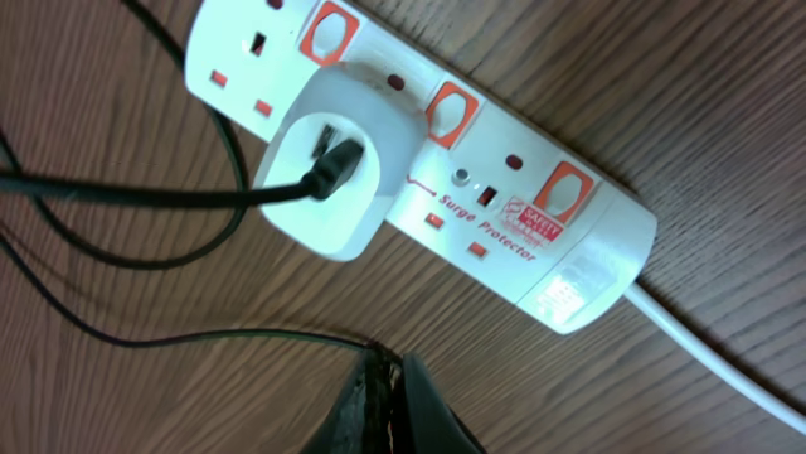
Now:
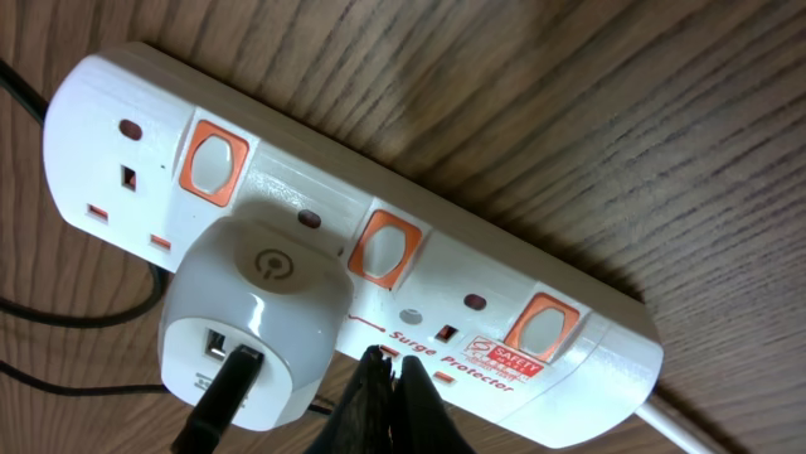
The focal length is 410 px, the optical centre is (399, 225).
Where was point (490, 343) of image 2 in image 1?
[522, 204]
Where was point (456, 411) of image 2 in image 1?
[492, 338]
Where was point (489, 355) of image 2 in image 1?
[519, 217]
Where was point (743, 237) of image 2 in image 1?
[706, 110]
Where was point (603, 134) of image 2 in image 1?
[587, 35]
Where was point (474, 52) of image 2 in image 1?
out of view
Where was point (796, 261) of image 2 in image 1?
[751, 127]
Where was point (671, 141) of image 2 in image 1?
[636, 35]
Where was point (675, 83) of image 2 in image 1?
out of view
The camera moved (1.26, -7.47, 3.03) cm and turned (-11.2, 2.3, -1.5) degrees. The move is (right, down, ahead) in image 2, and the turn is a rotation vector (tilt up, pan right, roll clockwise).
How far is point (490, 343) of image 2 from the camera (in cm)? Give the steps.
In image 1: (522, 204)
Lens distortion: small
With the camera's turn undone = (522, 204) rotated by (11.2, -2.3, 1.5) degrees = (509, 126)
Disparity in y = 126 - 343 = -217 px
Pixels from centre = 126 - 225 = -99 px
Depth = (focal length * move down - pixels from centre * move ahead) / disparity = (410 * (-7.47) - (-99) * 3.03) / (-217) = (-3062.7 - (-299.97)) / (-217) = -2762.73 / (-217) = 12.7 cm
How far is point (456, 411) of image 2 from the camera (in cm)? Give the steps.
In image 1: (492, 338)
Lens distortion: small
With the camera's turn undone = (492, 338) rotated by (11.2, -2.3, 1.5) degrees = (470, 257)
Disparity in y = 257 - 411 = -154 px
Pixels from centre = 257 - 225 = 32 px
Depth = (focal length * move down - pixels from centre * move ahead) / disparity = (410 * (-7.47) - 32 * 3.03) / (-154) = (-3062.7 - 96.96) / (-154) = -3159.66 / (-154) = 20.5 cm
